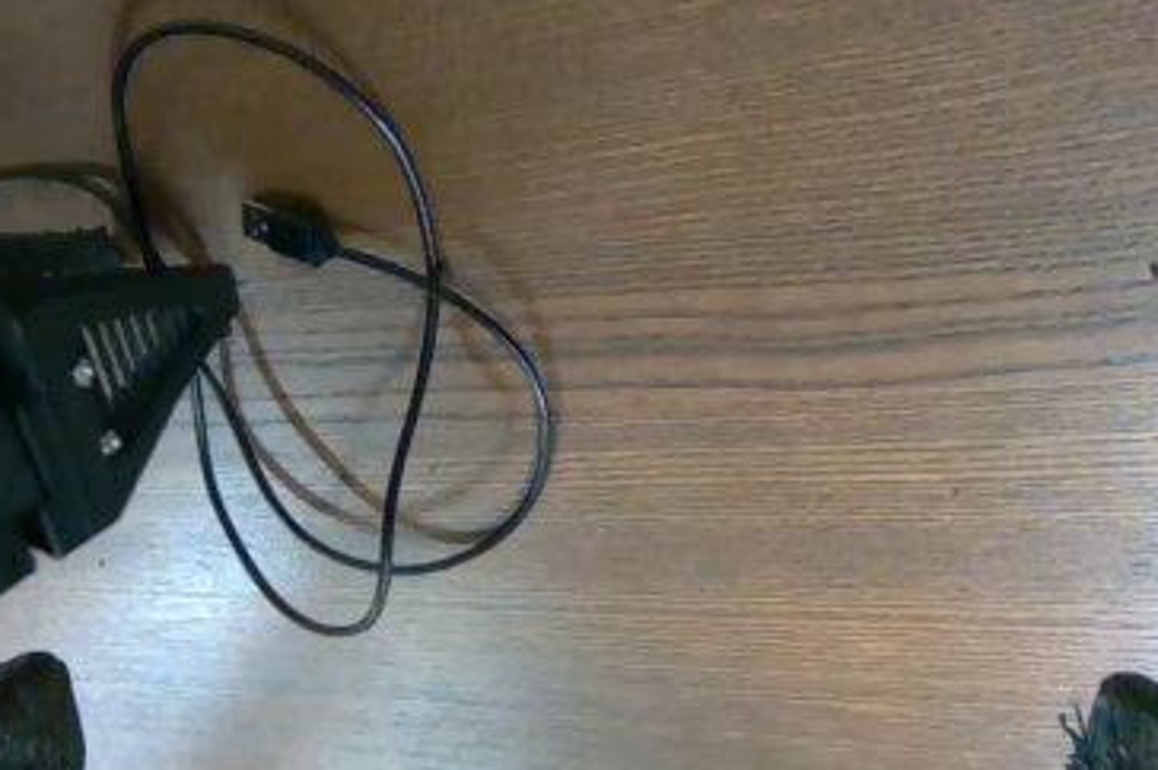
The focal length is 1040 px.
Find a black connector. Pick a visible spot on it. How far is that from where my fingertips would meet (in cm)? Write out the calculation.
Where the fingertips would meet: pixel (586, 716), depth ≈ 9.5 cm
Black connector: pixel (291, 227), depth ≈ 29.9 cm
Ahead = object depth − fingertip depth = 29.9 − 9.5 = 20.4 cm
Right of the fingertips ≈ -8.6 cm
Down from the fingertips ≈ -6.7 cm
Straight-line distance = √(ahead² + right² + down²) = √(20.4² + (-8.6)² + (-6.7)²) = 23.1 cm
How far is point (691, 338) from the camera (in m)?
0.277
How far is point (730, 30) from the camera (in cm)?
24.3
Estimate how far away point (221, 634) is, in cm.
38.8
